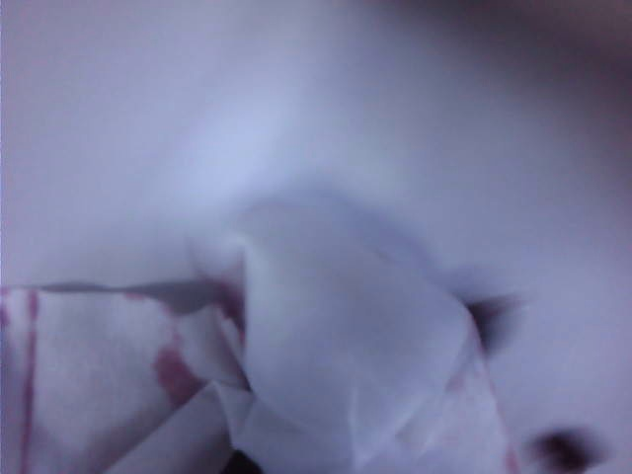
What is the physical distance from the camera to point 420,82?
10.1 centimetres

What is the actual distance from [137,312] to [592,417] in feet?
0.38

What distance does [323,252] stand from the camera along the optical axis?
10.5cm

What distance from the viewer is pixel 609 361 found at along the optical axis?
0.361ft

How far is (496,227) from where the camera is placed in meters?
0.10

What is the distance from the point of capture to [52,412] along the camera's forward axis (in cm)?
11.4

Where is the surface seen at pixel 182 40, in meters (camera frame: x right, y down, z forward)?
(-0.029, -0.041, 0.095)

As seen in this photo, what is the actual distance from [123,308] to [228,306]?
2.7 centimetres

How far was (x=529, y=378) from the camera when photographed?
108 millimetres

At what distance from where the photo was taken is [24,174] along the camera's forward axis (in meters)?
0.09

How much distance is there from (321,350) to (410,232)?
0.112 ft

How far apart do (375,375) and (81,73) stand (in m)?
0.09

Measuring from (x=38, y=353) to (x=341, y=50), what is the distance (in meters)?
0.10

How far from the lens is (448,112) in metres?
0.10

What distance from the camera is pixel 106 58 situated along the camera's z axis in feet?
0.31

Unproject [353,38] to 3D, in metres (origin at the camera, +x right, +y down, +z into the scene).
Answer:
(0.007, -0.043, 0.099)

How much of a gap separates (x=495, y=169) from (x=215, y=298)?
7.3 cm

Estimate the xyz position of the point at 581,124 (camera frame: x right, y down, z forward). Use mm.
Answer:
(61, -26, 106)
